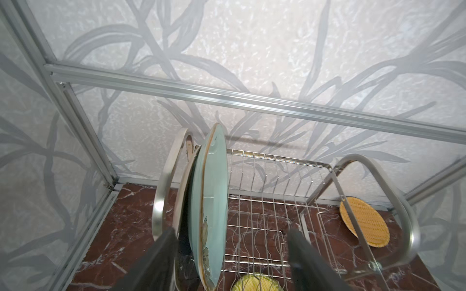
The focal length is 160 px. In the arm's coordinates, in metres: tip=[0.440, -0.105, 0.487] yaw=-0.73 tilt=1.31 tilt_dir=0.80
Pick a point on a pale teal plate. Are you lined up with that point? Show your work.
Pale teal plate: pixel (201, 241)
Spot straight below the gripper: below the picture
Error right in the picture ≈ -0.016 m
Error up in the picture ≈ 0.018 m
Picture right, in the arm's axes = (cos(yaw), sin(yaw)) = (cos(-0.73), sin(-0.73)) = (0.745, -0.667)
Picture up, in the arm's axes = (-sin(yaw), cos(yaw)) = (0.667, 0.745)
Move = error right × picture right + error up × picture up = -0.016 × (0.745, -0.667) + 0.018 × (0.667, 0.745) = (0.000, 0.024) m
New position = tip + move = (0.440, -0.105) + (0.000, 0.024) = (0.440, -0.081) m
Distance to move = √(0.000² + 0.024²) = 0.024 m
Lined up (within 0.02 m)? 0.024 ≥ 0.02, so no
